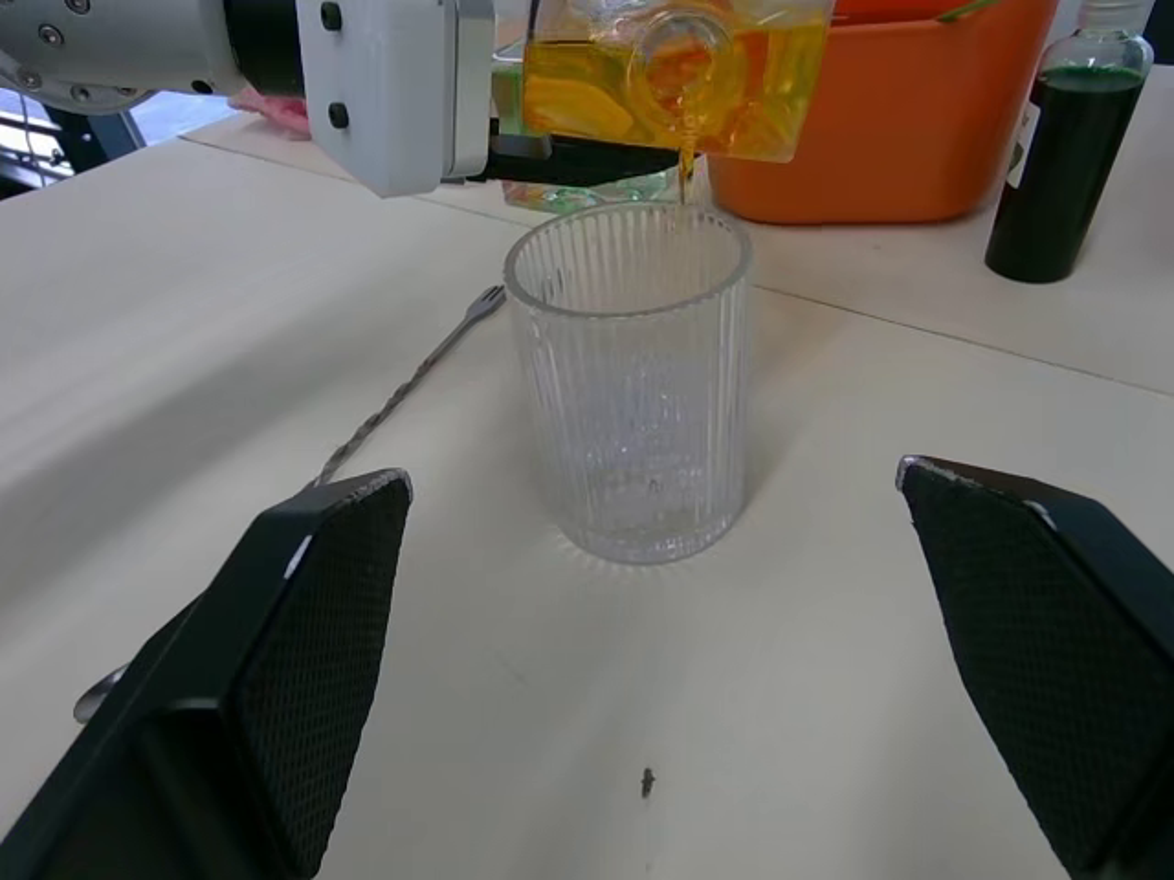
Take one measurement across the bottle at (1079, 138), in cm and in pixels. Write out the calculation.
Actual size ≈ 3.9 cm
Opposite edges: (1023, 117), (1116, 153)
Apparent size = sqrt((1116 - 1023)^2 + (153 - 117)^2) = 100 px
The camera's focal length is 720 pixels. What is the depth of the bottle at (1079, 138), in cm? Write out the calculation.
Distance = focal length * actual size / apparent size = 720 * 3.9 / 100 = 28.1 cm
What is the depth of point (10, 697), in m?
0.216
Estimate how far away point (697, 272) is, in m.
0.213
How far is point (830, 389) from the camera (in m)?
0.291
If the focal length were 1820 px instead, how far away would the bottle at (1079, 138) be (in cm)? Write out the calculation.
Distance = focal length * actual size / apparent size = 1820 * 3.9 / 100 = 71.0 cm
